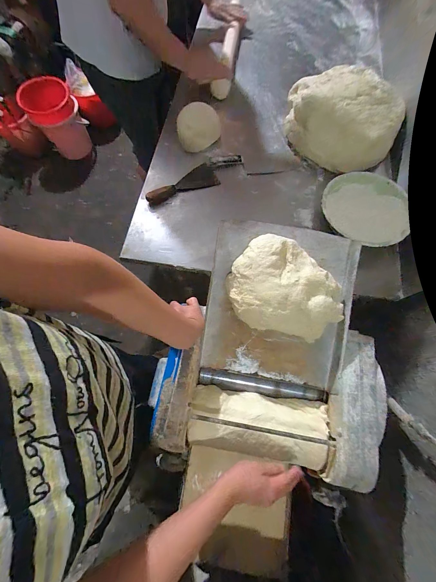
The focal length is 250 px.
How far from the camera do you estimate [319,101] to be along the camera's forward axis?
660 mm

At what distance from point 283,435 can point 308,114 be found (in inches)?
31.32

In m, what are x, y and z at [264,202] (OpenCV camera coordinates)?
(0.126, -0.242, 0.683)

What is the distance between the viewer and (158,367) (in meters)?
0.554

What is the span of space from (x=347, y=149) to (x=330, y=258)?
0.339 meters

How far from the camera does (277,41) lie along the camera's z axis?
2.969 feet

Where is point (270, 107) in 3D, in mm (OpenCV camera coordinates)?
(166, -583, 793)

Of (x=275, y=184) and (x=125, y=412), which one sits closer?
(x=125, y=412)

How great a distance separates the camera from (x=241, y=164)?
72.4 centimetres

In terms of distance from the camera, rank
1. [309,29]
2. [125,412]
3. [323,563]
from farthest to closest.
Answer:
[309,29]
[323,563]
[125,412]

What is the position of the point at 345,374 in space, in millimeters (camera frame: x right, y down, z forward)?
(257, 168, 503)

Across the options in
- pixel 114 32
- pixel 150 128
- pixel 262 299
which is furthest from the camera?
pixel 150 128

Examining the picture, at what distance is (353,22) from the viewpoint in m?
0.895

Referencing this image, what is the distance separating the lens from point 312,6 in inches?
36.77

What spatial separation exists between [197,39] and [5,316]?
1249 mm

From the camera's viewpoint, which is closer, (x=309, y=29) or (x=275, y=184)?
(x=275, y=184)

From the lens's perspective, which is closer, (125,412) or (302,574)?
(125,412)

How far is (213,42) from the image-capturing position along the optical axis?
935 millimetres

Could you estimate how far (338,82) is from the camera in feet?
2.179

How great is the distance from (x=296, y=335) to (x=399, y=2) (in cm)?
116.4

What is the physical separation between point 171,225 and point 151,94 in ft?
2.301

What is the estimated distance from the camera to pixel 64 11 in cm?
81.8

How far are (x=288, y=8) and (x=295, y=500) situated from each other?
1709 millimetres
